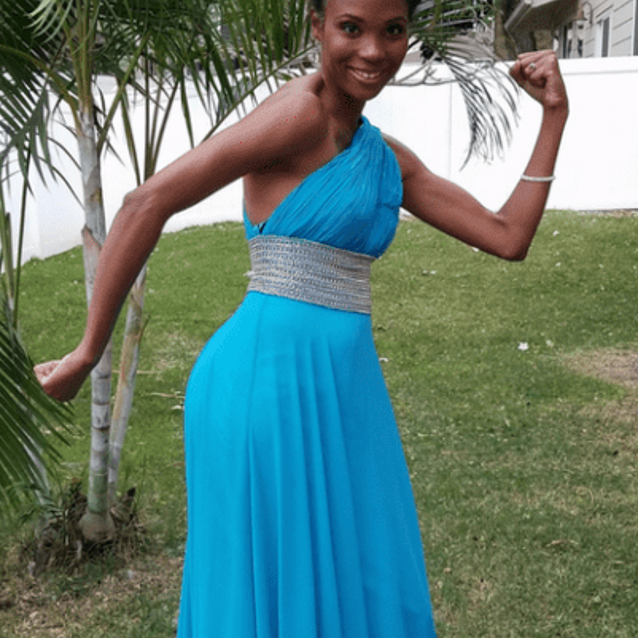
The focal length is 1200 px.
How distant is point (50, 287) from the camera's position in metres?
11.0

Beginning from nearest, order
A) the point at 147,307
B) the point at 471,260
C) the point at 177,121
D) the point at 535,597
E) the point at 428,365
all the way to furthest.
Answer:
the point at 535,597 < the point at 428,365 < the point at 147,307 < the point at 471,260 < the point at 177,121

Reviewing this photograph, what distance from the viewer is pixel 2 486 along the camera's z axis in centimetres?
421

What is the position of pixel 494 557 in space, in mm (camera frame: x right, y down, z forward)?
(713, 970, 4809)

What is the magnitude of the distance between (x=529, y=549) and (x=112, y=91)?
30.1 ft

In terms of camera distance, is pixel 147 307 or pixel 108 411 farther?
pixel 147 307

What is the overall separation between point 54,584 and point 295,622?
2660 mm

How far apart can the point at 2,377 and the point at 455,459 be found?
2.77m

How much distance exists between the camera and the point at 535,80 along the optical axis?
8.29 ft

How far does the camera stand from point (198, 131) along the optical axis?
15.9 meters

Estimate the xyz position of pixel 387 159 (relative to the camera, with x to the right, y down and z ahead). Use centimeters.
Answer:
(13, -30, 232)

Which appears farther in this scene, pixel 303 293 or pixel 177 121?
pixel 177 121

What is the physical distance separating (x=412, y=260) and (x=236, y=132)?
1000cm

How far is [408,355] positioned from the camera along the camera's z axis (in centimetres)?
865

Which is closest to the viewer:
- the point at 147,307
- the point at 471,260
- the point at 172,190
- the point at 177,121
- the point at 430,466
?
the point at 172,190

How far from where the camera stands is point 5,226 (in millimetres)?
4140

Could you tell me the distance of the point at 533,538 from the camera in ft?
16.5

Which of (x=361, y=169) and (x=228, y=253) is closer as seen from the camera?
(x=361, y=169)

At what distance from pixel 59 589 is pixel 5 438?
736mm

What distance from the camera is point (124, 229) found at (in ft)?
7.00

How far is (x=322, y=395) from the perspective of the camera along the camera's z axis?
2.24 metres

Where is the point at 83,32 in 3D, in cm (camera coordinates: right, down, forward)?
(-77, -93, 408)

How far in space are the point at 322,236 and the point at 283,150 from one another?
6.9 inches
